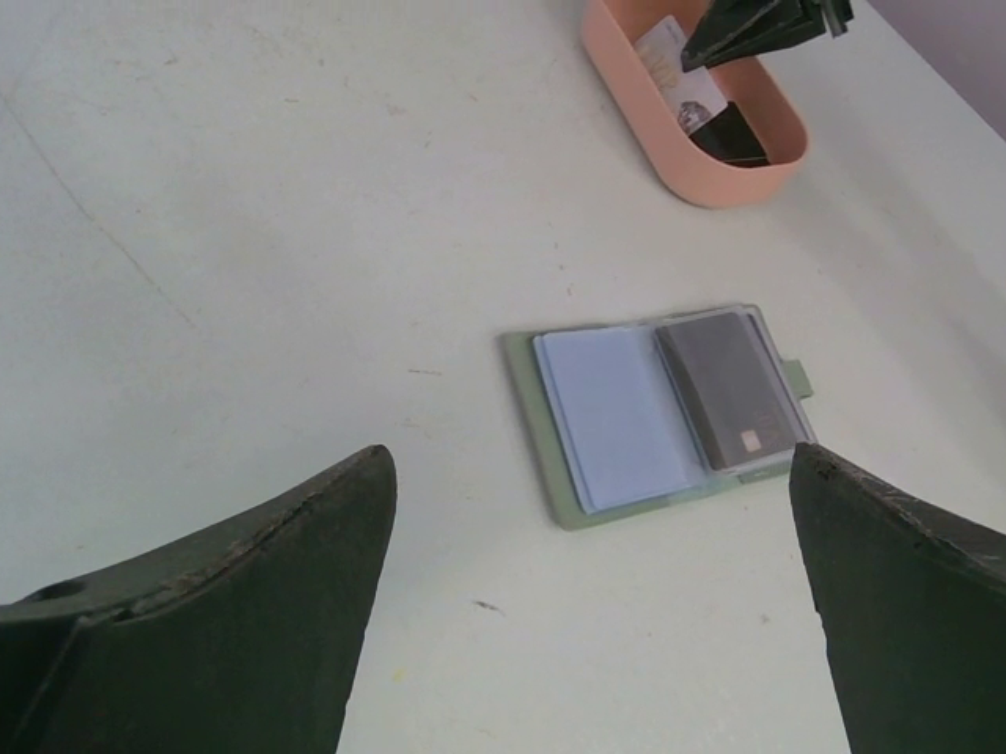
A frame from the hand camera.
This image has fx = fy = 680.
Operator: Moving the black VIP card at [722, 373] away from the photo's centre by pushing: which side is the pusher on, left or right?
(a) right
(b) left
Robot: (b)
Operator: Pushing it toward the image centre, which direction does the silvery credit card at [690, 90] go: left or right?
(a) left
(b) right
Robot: (a)
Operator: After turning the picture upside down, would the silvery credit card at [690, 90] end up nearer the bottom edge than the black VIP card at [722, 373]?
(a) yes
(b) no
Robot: (a)
